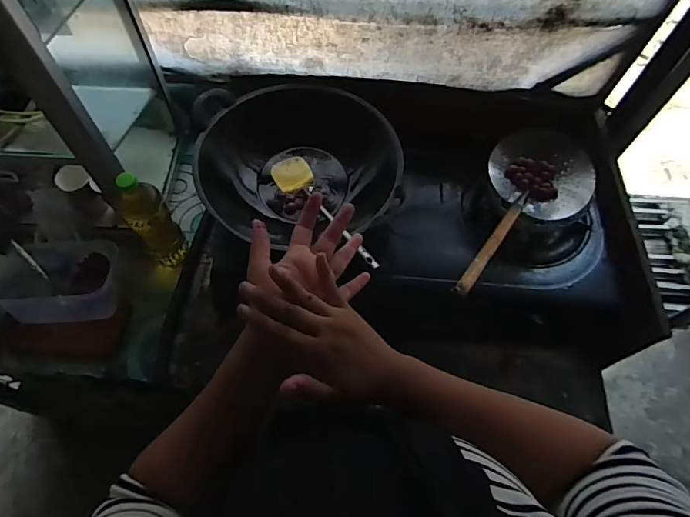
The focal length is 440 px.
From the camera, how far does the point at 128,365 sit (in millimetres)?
768

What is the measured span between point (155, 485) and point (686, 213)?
2198 mm

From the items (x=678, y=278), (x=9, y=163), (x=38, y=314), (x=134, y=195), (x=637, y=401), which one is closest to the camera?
(x=134, y=195)

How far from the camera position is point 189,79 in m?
0.909

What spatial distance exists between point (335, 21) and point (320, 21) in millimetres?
26

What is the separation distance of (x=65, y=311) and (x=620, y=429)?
1584 mm

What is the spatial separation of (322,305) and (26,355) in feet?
2.296

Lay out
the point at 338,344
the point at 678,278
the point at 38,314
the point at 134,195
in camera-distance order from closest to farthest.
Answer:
the point at 338,344, the point at 134,195, the point at 38,314, the point at 678,278

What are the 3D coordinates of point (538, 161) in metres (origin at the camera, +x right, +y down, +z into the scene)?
(0.336, -0.169, 0.793)

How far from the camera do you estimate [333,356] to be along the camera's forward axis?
383 mm

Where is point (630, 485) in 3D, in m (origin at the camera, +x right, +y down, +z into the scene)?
(0.218, 0.175, 0.353)

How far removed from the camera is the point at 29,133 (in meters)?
0.842

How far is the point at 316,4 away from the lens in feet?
2.445

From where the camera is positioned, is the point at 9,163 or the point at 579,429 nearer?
the point at 579,429

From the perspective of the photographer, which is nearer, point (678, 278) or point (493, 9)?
point (493, 9)

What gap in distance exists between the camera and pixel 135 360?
0.773 meters

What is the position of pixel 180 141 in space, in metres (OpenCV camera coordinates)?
(-0.375, -0.266, 0.979)

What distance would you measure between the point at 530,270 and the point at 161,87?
803mm

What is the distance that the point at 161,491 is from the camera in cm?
38.2

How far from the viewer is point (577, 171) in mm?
789

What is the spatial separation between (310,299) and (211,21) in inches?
25.84

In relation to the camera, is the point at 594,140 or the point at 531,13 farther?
the point at 594,140

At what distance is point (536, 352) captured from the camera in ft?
2.618
